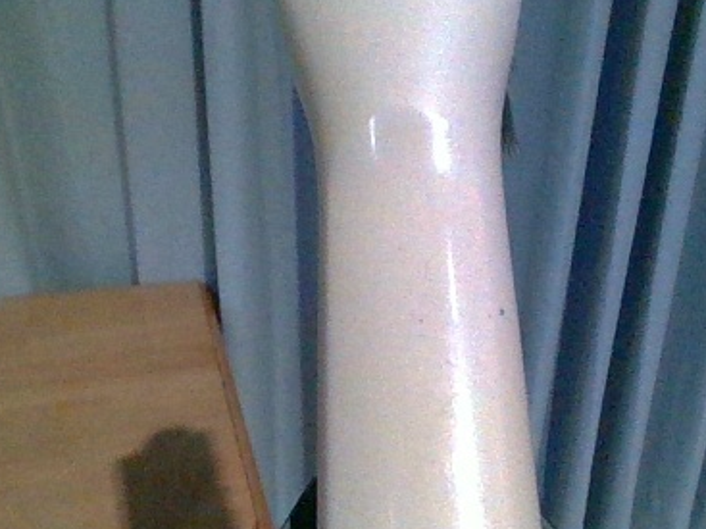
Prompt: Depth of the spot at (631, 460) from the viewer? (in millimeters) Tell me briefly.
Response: The camera is separated from the spot at (631, 460) by 1038 millimeters.

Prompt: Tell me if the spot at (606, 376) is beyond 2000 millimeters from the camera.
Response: No

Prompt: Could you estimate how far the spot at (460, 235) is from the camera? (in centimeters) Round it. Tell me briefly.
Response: The z-distance from the camera to the spot at (460, 235) is 9 centimeters.

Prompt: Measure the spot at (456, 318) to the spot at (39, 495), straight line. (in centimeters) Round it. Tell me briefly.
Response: The distance of the spot at (456, 318) from the spot at (39, 495) is about 48 centimeters.

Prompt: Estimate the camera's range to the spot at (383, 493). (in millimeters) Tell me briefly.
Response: The spot at (383, 493) is at a depth of 74 millimeters.

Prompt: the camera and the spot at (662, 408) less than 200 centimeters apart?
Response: Yes

